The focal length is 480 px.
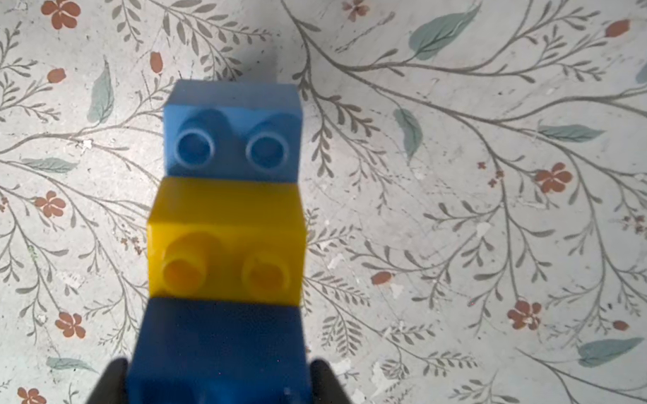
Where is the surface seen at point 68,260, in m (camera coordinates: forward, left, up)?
(0.246, 0.140, -0.031)

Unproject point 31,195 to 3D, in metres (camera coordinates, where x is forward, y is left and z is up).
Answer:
(0.226, 0.152, 0.002)

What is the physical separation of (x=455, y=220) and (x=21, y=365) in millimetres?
261

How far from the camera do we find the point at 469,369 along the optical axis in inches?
12.22

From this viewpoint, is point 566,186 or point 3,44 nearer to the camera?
point 3,44

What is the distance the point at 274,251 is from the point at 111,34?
0.153m

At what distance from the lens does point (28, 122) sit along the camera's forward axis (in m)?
0.208

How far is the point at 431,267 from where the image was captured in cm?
27.6

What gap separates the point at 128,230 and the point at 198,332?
0.173 m

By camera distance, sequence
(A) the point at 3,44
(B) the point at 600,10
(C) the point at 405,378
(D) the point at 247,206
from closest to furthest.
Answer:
1. (D) the point at 247,206
2. (A) the point at 3,44
3. (B) the point at 600,10
4. (C) the point at 405,378

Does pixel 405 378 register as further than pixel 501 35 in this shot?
Yes

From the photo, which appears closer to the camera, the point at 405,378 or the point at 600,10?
the point at 600,10

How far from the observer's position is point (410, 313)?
28.8 cm

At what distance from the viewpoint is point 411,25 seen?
0.214 metres

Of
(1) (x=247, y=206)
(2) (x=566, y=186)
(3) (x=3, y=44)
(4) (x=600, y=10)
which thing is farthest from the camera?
(2) (x=566, y=186)

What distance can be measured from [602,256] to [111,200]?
253 mm

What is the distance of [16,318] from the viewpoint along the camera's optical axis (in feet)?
0.850

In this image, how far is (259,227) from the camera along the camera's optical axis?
0.311ft

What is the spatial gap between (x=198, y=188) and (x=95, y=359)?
22.7 centimetres

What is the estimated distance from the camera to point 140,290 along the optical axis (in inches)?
10.25

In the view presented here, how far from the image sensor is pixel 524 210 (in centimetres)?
26.6

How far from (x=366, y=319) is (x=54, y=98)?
0.654ft

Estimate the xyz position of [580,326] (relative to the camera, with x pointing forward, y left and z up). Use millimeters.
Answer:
(304, -131, -58)
